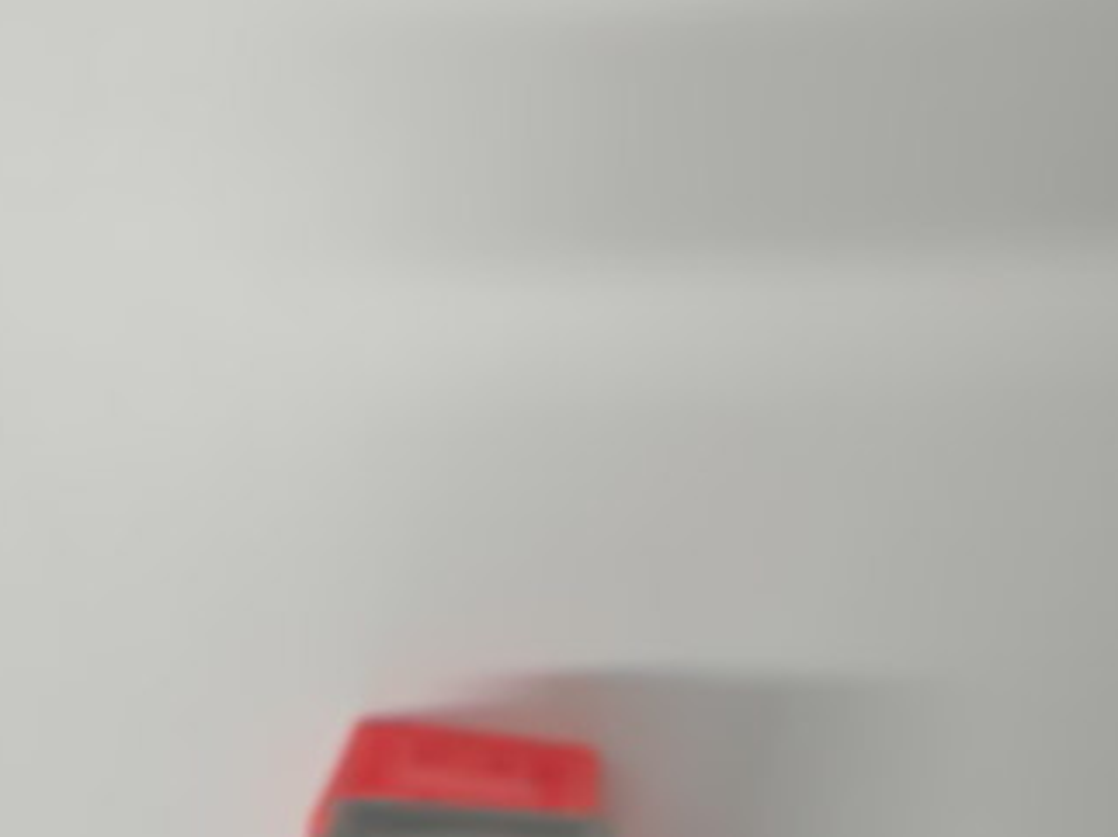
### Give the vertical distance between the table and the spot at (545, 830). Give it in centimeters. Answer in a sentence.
Its height is 5.9 cm.

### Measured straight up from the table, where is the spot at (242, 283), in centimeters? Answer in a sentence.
Its height is 0.0 cm.

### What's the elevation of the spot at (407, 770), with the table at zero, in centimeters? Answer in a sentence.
Its height is 2.3 cm.

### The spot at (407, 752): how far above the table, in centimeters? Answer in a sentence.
It's 1.5 cm up.

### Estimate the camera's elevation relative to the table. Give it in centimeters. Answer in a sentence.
It's 36.2 cm up.

